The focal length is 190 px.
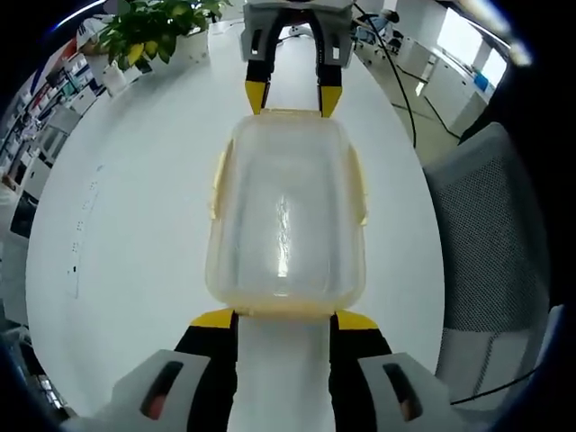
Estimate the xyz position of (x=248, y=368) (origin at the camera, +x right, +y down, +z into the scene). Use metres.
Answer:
(-0.037, 0.148, 0.150)

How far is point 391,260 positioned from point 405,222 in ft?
0.185

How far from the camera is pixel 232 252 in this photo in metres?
0.189

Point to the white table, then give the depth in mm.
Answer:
(126, 225), 202 mm

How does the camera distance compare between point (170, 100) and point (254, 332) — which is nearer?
point (254, 332)

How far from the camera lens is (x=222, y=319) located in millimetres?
90

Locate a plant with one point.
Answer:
[153, 31]

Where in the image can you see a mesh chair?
(490, 234)

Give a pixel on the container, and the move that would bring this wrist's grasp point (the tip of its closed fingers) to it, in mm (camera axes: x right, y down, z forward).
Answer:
(286, 211), offset (4, -62, 82)

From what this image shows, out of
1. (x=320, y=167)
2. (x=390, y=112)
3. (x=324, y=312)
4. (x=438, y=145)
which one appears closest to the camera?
(x=324, y=312)

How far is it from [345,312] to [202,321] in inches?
3.11

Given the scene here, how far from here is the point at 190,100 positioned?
0.294m

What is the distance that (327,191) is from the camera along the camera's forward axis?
217 millimetres

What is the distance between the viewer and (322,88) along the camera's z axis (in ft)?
0.472

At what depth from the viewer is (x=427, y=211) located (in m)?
0.216

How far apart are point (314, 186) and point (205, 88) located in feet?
1.089

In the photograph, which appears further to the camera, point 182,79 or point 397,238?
point 182,79

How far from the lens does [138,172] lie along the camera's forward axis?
232mm

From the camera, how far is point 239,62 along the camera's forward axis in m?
0.357

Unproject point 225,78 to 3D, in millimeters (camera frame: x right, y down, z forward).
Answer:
(-133, -322, 321)

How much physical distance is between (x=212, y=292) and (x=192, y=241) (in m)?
0.063
